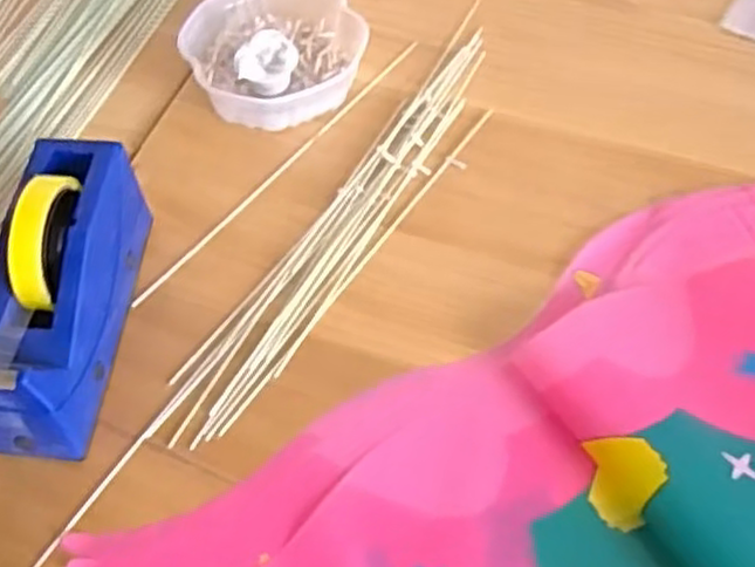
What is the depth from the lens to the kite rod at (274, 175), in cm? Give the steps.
Edge pixels: (132, 309), (418, 42)
True size parallel to the image plane ≈ 32.3 cm
Size in the image = sqrt((418 - 132)^2 + (309 - 42)^2) = 391 px
Focal length ≈ 840 px
Depth = focal length * true size / size in the image = 840 * 32.3 / 391 = 69.4 cm
